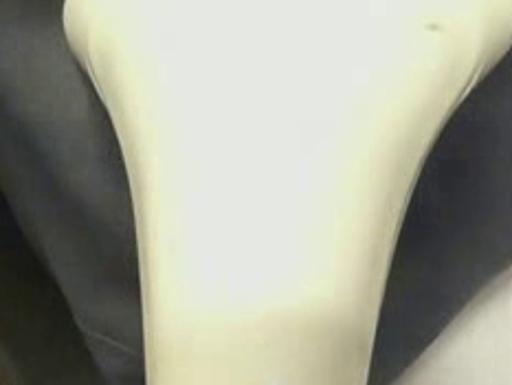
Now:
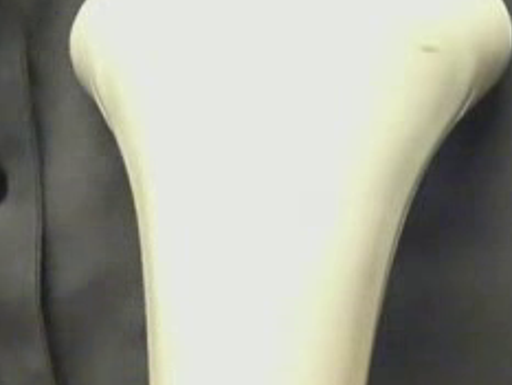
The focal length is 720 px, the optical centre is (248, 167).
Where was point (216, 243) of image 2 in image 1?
moved
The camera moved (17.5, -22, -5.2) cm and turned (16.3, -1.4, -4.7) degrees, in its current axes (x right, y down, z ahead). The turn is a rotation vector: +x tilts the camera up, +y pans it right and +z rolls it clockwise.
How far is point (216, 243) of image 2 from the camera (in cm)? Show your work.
Same point in image 1: it moved, so can't triangulate
Depth ≈ 11.7 cm
